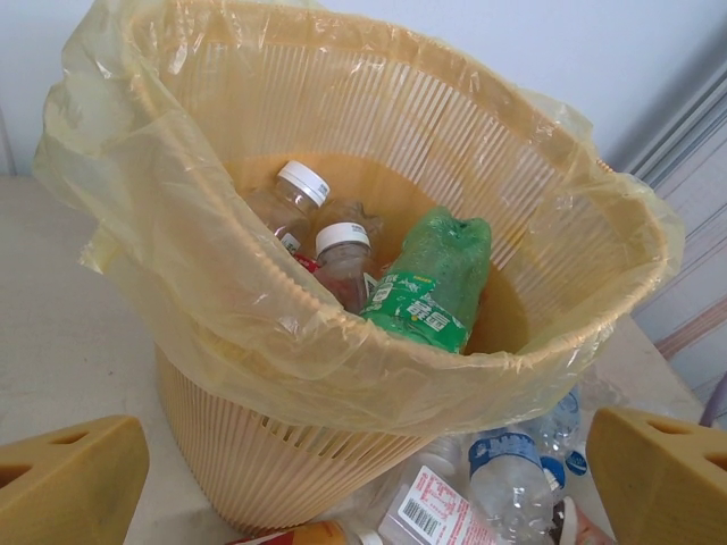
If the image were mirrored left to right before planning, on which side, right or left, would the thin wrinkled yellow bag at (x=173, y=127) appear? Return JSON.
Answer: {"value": "right"}
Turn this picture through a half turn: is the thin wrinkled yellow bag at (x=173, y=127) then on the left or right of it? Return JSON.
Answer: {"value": "right"}
